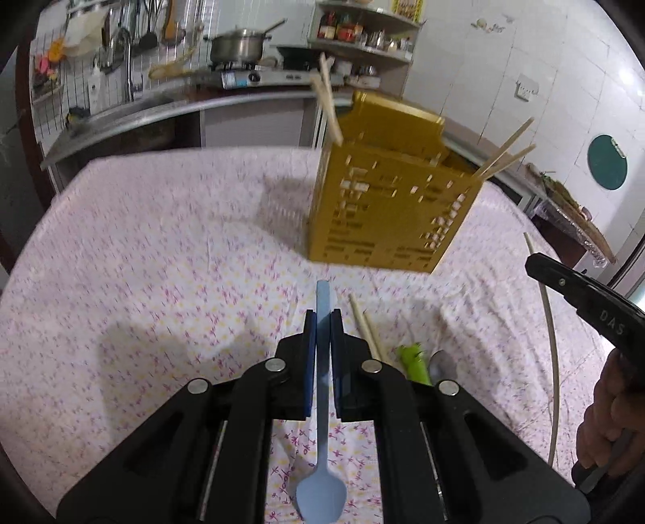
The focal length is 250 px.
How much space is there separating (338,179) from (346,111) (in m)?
1.28

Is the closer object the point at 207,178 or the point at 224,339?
the point at 224,339

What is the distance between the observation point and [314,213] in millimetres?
250

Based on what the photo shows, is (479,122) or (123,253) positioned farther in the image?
(479,122)

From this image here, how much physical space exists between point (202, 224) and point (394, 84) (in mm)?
1916

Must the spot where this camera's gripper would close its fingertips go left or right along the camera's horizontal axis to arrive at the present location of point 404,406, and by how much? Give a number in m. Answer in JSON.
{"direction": "right", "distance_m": 0.023}

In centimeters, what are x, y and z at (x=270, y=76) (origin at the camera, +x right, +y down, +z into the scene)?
(-22.3, -77.8, 85.1)

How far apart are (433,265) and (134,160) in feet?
1.77

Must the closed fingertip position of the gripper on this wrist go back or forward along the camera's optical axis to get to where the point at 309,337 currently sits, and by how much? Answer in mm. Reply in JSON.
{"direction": "back", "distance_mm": 36}

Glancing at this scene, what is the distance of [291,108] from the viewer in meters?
1.04

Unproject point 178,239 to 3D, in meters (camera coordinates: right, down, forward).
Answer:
(-0.162, -0.020, 0.248)

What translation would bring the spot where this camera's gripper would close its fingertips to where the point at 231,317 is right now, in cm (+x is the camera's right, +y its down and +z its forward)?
(-7.8, 1.7, 7.2)

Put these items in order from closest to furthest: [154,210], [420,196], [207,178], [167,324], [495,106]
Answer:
[167,324] < [420,196] < [154,210] < [207,178] < [495,106]

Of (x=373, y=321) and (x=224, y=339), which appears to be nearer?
(x=224, y=339)

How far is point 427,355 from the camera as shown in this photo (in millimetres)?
211

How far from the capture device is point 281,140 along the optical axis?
1.14 m

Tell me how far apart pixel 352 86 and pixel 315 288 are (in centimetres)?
162.8

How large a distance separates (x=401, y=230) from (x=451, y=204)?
0.190 feet

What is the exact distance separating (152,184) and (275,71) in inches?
35.19

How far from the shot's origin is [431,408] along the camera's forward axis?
60mm

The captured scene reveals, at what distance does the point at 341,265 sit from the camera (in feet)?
0.89

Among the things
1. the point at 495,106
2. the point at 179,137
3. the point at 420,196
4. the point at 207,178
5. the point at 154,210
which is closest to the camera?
the point at 420,196

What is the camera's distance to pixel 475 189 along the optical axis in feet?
0.67

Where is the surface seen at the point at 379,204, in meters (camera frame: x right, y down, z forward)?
(0.052, -0.047, 0.217)

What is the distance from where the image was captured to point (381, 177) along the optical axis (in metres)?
0.20

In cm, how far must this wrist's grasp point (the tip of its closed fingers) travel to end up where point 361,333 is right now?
10.0

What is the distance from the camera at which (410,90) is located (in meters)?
1.46
